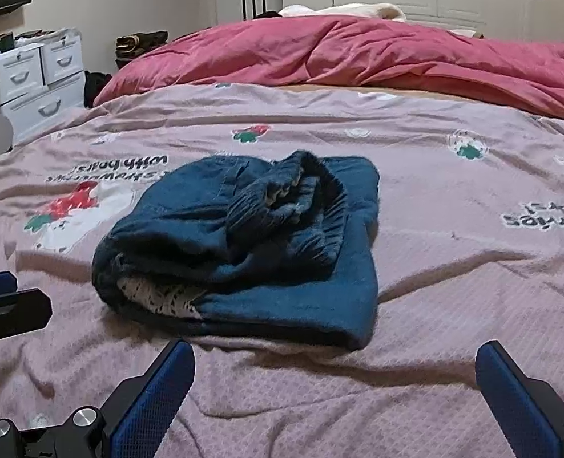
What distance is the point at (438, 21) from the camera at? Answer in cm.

214.5

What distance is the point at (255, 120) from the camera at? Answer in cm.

53.6

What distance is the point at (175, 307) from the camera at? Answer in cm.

20.2

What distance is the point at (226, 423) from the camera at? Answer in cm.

15.6

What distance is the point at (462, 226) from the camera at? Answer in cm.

27.7

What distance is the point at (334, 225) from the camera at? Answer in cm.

25.1

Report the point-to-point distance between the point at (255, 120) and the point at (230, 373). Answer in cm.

43.6

